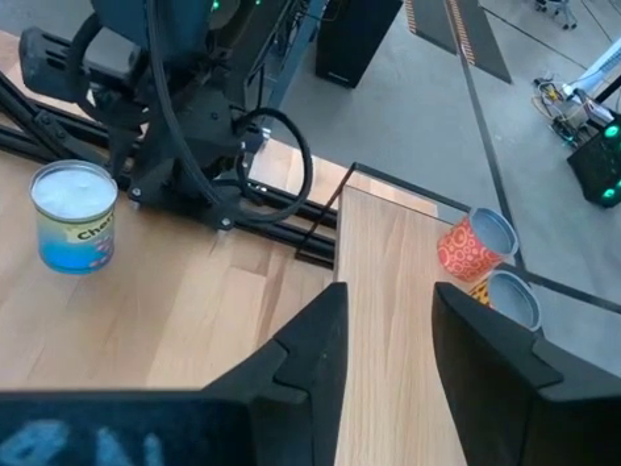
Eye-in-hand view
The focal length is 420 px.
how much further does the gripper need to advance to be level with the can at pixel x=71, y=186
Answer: roughly 27.5 cm
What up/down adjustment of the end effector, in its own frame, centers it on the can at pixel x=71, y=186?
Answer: down by 3.8 cm
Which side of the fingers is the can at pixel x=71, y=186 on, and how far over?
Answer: left by 26.5 cm
